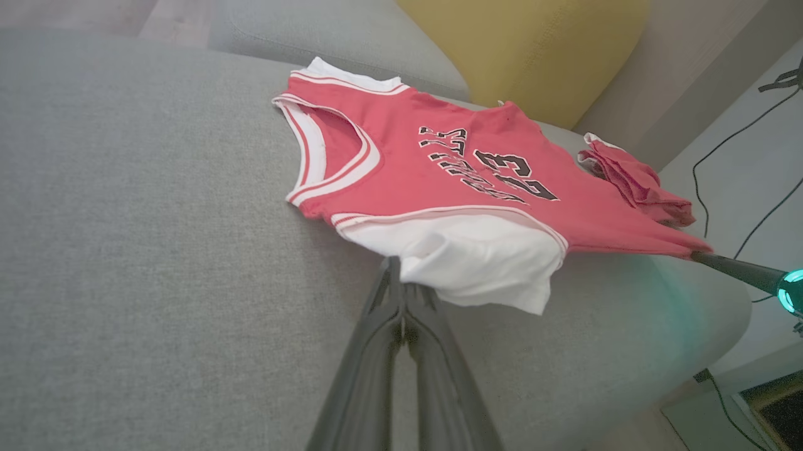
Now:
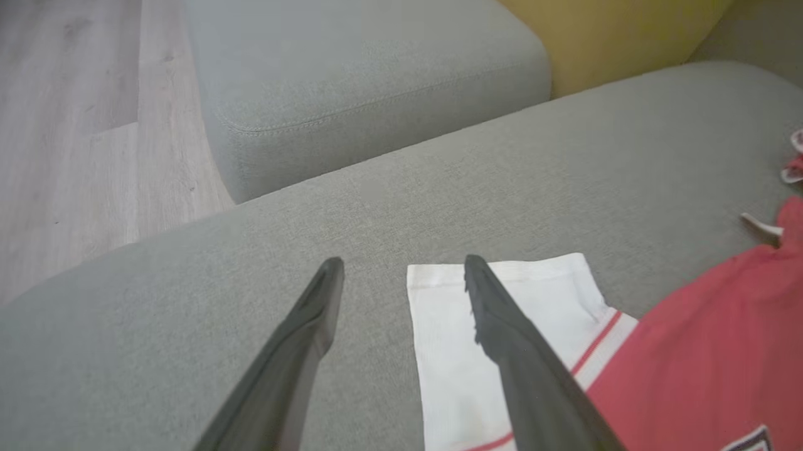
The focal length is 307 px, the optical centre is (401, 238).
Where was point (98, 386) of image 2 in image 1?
[96, 56]
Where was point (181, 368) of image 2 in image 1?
[163, 68]
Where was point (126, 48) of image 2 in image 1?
out of view
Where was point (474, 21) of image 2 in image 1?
[427, 55]
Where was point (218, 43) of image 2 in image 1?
out of view
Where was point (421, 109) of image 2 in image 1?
hidden
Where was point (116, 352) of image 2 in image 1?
[117, 51]
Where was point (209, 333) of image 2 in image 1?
[189, 65]
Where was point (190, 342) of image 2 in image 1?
[174, 63]
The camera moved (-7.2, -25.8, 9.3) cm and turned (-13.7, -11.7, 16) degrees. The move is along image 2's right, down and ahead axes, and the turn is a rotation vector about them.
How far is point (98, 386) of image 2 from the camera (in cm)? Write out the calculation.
Match in image 1: (96, 56)
Lens distortion: too large to triangulate
Estimated depth ≈ 19.3 cm
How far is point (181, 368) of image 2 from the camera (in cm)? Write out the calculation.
Match in image 1: (163, 68)
Lens distortion: too large to triangulate
Estimated depth ≈ 19.8 cm
